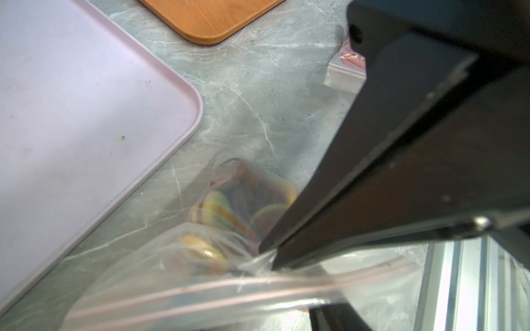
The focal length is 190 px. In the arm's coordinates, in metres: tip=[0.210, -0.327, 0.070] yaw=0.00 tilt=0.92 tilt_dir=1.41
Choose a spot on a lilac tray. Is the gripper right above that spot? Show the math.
Lilac tray: at (86, 114)
Spot straight below the gripper: (259, 267)
Gap right in the picture ≈ -0.141 m
Gap up in the picture ≈ 0.108 m
Picture right, in the arm's axes = (cos(yaw), sin(yaw)) = (cos(0.00), sin(0.00)) = (1.000, 0.000)
Picture up, in the arm's axes = (-sin(yaw), cos(yaw)) = (0.000, 1.000)
Move = gap right × picture right + gap up × picture up = -0.141 × (1.000, 0.000) + 0.108 × (0.000, 1.000) = (-0.141, 0.108) m
New position = tip + move = (0.210, -0.327) + (-0.141, 0.108) = (0.069, -0.219) m
Distance to move = √((-0.141)² + 0.108²) = 0.178 m
Lined up (within 0.02 m)? 0.178 ≥ 0.02, so no
